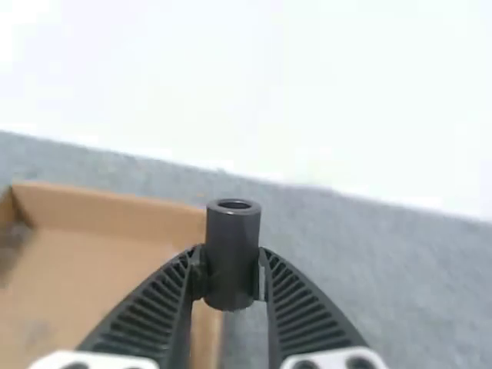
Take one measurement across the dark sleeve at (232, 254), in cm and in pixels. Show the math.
Physical size ≈ 1.8 cm
Edge pixels: (205, 254), (259, 255)
Size in the image = √((259 - 205)² + (255 - 254)²) = 54 px
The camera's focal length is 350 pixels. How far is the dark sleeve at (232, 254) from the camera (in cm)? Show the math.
Distance = focal length × physical size / size in the image = 350 × 1.8 / 54 = 11.7 cm
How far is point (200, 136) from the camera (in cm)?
39.4
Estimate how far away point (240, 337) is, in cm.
23.8
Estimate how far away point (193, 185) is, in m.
0.375
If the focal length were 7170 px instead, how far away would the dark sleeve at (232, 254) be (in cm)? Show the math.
Distance = focal length × physical size / size in the image = 7170 × 1.8 / 54 = 239.0 cm
